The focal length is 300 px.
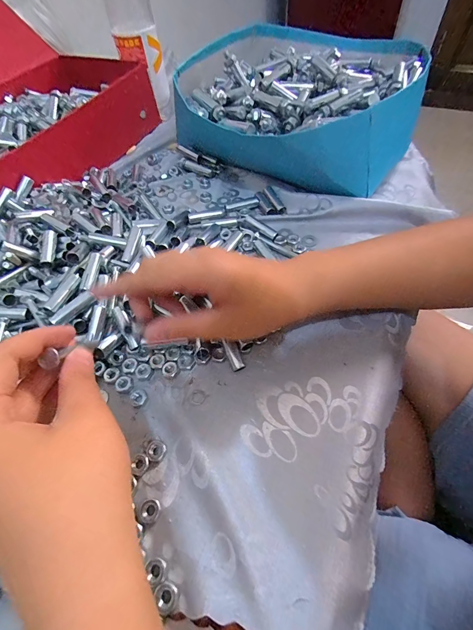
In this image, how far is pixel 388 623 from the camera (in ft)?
0.904

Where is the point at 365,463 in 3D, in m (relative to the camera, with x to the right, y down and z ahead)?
(0.089, 0.102, 0.209)

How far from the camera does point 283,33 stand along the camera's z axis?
45.1cm

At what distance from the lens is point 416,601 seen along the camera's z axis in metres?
0.279

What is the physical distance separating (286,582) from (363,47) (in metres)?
0.603

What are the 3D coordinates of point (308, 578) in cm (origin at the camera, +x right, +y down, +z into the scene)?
(4.1, 15.2, 17.5)

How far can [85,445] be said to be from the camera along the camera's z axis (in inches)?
5.37

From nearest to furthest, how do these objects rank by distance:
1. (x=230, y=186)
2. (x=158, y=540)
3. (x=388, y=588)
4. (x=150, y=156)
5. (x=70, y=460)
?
(x=70, y=460)
(x=158, y=540)
(x=388, y=588)
(x=230, y=186)
(x=150, y=156)

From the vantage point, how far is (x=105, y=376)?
0.249 meters

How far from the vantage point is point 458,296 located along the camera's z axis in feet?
0.864

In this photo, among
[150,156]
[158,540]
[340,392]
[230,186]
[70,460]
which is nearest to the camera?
[70,460]

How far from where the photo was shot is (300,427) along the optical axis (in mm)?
220

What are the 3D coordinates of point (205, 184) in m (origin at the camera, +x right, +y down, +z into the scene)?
(-0.039, -0.167, 0.390)

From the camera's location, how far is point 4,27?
18.33 inches

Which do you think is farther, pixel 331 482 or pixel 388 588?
pixel 388 588

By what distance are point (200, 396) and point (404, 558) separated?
0.882 feet

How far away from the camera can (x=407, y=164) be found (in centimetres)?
39.0

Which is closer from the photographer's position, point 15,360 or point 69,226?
point 15,360

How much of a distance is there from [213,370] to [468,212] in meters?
0.692

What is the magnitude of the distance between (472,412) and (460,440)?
3.8cm

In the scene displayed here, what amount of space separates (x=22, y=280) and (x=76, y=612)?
10.54 inches

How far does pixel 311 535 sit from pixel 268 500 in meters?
0.031

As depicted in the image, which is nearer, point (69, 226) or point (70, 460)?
point (70, 460)
